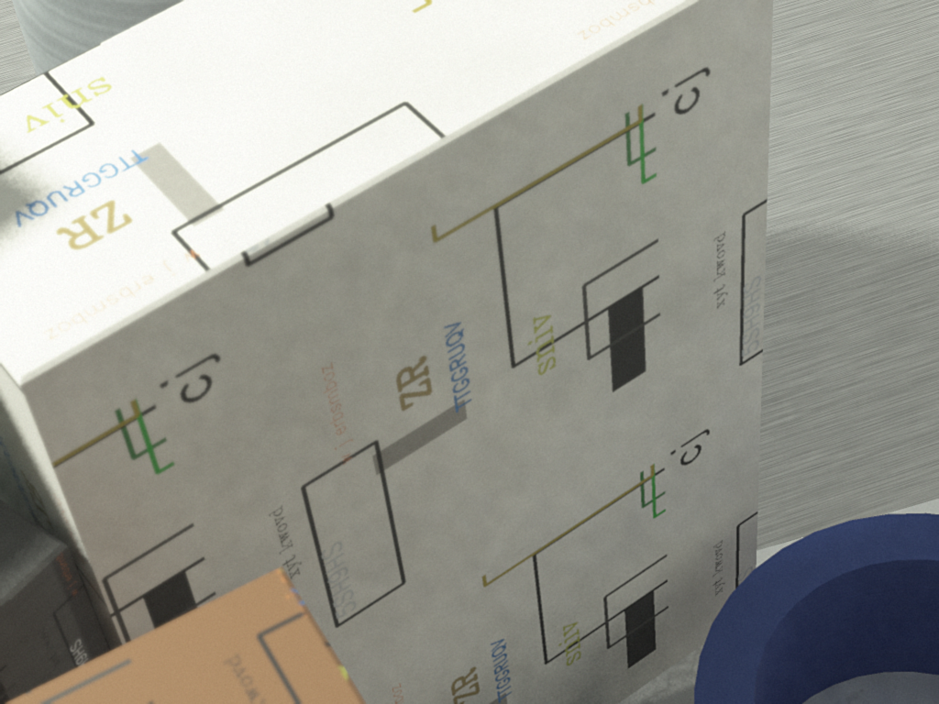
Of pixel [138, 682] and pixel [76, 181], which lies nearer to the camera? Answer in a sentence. Pixel [138, 682] sits closer.
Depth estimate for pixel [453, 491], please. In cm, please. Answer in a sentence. That's 40.6 centimeters.
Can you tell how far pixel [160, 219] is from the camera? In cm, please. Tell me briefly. Depth: 33.5 centimeters.
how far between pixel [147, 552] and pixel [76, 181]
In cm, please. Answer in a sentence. It's about 6.6 centimeters.
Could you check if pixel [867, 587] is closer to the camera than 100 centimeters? Yes.
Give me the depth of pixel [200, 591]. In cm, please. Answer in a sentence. It's about 37.5 centimeters away.
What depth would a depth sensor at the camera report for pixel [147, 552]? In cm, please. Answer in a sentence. It's roughly 35.9 centimeters from the lens.
